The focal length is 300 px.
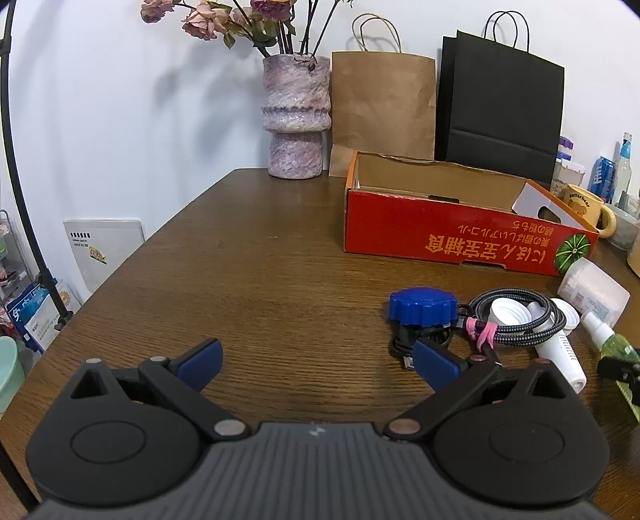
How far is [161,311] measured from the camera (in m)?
0.236

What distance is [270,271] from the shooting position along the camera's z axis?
293mm

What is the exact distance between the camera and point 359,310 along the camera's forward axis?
0.247m

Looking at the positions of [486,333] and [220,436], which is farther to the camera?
[486,333]

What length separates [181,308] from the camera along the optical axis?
241 mm

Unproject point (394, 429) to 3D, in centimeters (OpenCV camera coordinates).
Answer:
(1.7, 3.7, 5.9)

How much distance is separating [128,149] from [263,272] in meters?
0.693

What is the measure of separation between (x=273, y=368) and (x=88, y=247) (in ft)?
3.474

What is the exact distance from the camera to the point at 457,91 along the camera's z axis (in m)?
0.429

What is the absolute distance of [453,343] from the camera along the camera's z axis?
0.691 ft

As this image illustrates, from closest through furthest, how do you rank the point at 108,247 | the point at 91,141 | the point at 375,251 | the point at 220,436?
the point at 220,436 → the point at 375,251 → the point at 91,141 → the point at 108,247

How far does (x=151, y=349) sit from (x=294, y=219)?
0.256 m

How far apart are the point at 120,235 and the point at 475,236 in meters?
0.964

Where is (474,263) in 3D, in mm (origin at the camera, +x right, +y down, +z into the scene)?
(178, -3, 309)

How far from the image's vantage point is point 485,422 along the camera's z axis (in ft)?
0.181

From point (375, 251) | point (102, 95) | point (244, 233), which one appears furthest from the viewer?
point (102, 95)

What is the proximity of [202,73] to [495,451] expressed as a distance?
771mm

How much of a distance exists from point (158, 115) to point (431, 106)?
645 mm

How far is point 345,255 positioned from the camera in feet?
1.050

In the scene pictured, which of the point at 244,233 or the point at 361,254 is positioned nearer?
the point at 361,254

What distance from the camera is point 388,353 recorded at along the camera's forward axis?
206 mm

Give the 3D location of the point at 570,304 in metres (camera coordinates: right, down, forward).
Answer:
(0.278, 0.042, 0.241)

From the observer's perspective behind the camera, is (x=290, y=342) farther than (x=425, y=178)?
No
